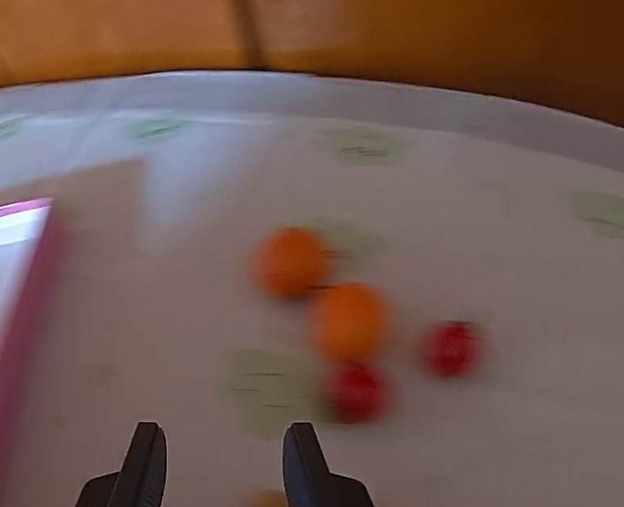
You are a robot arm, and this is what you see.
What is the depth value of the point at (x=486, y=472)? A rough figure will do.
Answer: About 194mm.
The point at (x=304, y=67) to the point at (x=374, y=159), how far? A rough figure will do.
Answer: About 161mm.
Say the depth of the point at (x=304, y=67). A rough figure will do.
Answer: About 444mm.
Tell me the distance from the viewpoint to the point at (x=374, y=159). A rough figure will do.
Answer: About 336mm.
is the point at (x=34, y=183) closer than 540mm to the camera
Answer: Yes.
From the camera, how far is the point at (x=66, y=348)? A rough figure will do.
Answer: About 251mm.
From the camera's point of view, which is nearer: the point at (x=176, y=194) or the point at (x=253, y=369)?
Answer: The point at (x=253, y=369).
